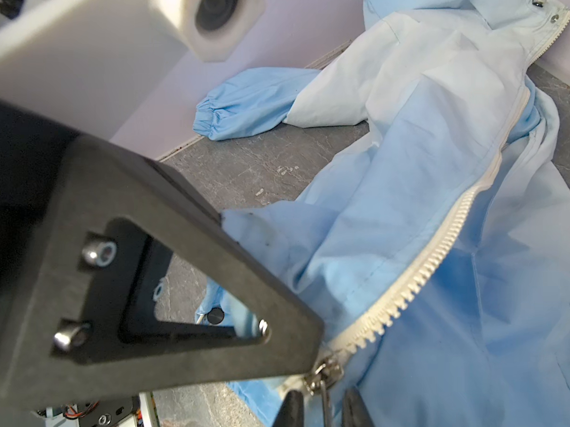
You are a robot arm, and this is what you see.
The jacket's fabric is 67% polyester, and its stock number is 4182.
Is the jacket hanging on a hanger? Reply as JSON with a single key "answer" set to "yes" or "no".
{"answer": "no"}
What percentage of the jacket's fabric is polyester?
67%
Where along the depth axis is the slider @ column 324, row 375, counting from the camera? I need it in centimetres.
9.6
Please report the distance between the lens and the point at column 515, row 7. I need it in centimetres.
45.1
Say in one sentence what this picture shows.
A robot gripper is at the metal pull of a chunky white zipper on a light blue and white jacket lying on a grey surface.
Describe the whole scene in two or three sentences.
A light blue and white jacket with a thick off-white zipper is spread out on a grey, scuffed surface, with one gathered cuff lying near a pale wall. A dark gripper frame with silver screws reaches in from the left, and its dark fingertips are at the zipper's metal pull. Some wires and small parts can be seen in the bottom left corner.
